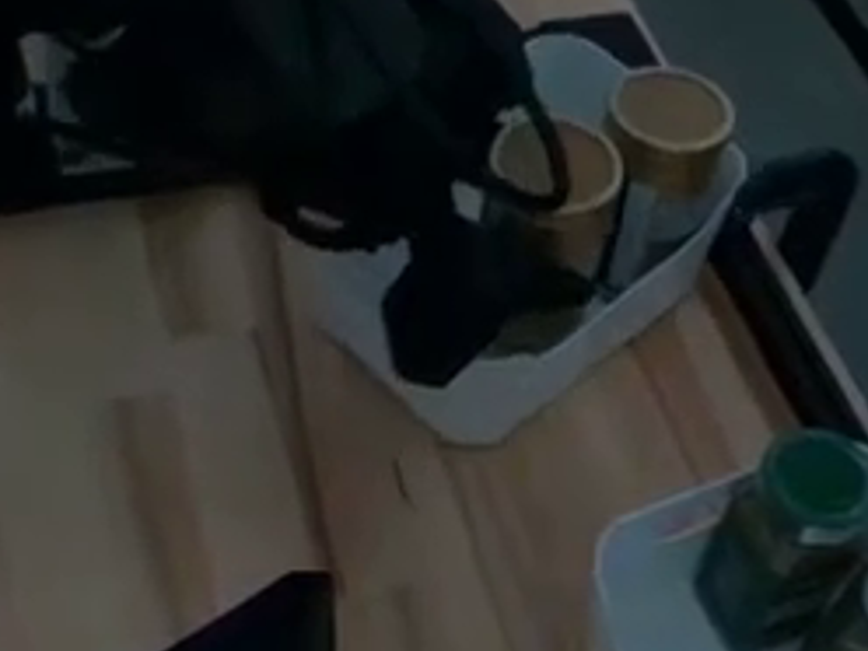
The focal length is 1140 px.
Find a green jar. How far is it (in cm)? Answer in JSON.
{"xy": [778, 554], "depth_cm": 43.1}
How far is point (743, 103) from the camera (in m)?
2.022
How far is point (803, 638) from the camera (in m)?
0.486
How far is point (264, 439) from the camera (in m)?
0.534
